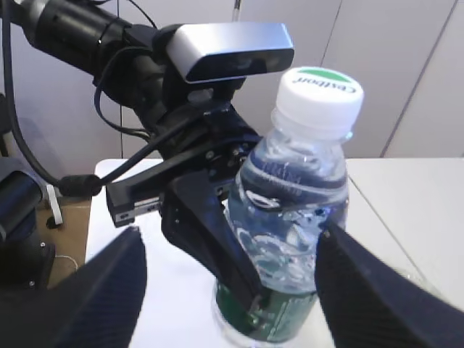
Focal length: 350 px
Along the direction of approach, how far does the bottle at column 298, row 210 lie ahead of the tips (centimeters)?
It's 6.0 cm.
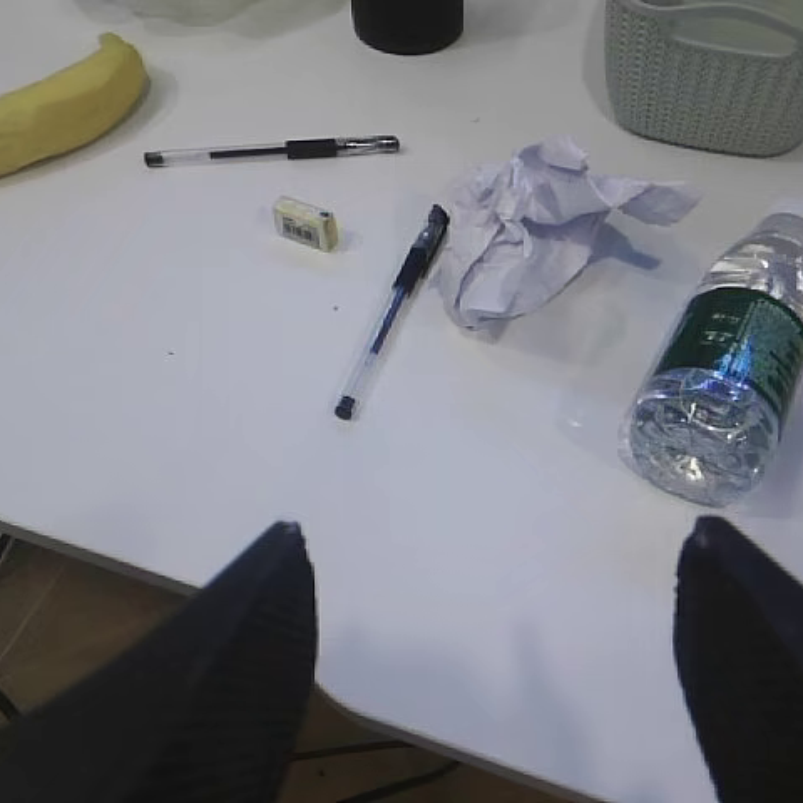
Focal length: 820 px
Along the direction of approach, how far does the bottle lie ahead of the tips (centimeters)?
It's 21.2 cm.
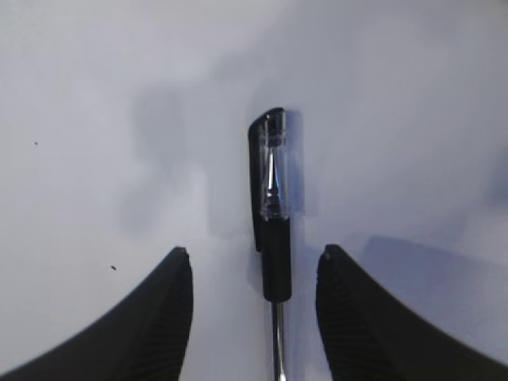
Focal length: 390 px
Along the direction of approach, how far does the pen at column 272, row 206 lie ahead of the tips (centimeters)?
It's 1.5 cm.
